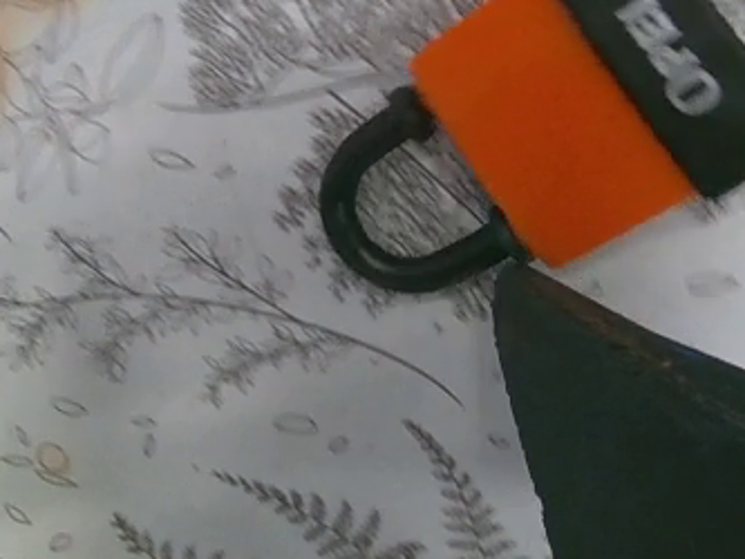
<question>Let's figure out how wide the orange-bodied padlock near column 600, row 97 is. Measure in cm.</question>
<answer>roughly 4.0 centimeters</answer>
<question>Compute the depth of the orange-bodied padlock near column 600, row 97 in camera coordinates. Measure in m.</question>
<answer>The depth is 0.128 meters.</answer>
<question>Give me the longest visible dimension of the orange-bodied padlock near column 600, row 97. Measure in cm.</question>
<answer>Looks like 7.3 centimeters.</answer>
